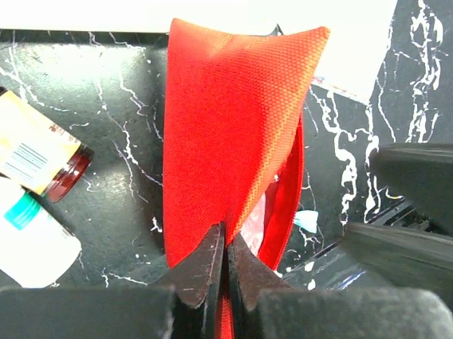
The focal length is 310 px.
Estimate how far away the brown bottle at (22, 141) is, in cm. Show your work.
Physical size ≈ 4.1 cm
Edges: (0, 172), (41, 115)
Size in pixels = √((41 − 0)² + (172 − 115)²) = 70 px
Depth = focal length × physical size ÷ size in pixels = 310 × 4.1 ÷ 70 = 18.2 cm
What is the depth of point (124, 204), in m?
0.26
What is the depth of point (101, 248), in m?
0.26
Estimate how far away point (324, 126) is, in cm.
32.4
